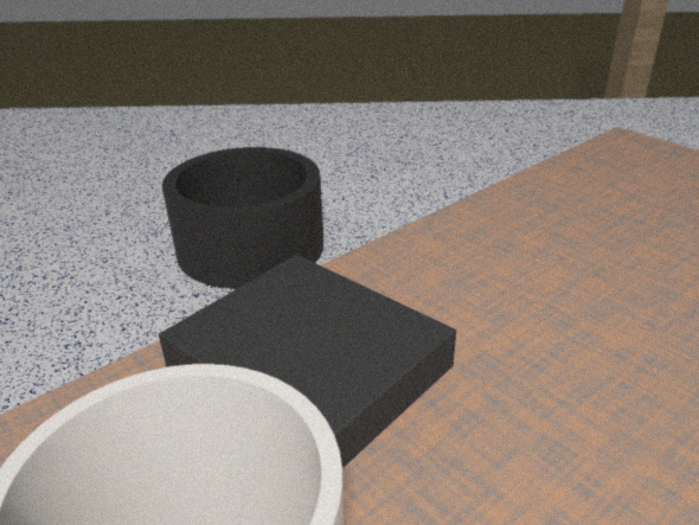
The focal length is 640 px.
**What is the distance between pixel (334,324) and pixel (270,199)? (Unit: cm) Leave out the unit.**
15.5

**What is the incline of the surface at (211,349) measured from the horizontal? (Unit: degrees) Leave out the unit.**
0

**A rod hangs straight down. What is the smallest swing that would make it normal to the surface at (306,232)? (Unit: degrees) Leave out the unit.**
90

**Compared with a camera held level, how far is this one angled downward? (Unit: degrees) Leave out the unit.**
32

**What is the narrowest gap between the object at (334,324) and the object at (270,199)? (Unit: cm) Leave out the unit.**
1.3

